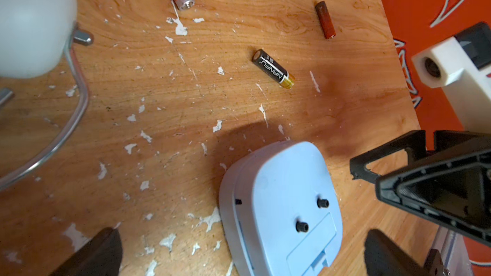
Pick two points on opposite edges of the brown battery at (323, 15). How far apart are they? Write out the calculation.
Real span: about 4.9 cm
Endpoints: (319, 2), (331, 37)
Span in the image = sqrt((331 - 319)^2 + (37 - 2)^2) = 37 px
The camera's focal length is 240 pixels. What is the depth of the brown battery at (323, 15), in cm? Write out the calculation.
Distance from the camera = focal length * real span / span in the image = 240 * 4.9 / 37 = 31.8 cm
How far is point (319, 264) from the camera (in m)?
0.165
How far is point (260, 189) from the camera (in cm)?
14.7
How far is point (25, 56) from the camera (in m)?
0.087
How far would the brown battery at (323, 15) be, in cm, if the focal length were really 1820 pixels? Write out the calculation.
Distance from the camera = focal length * real span / span in the image = 1820 * 4.9 / 37 = 241.0 cm
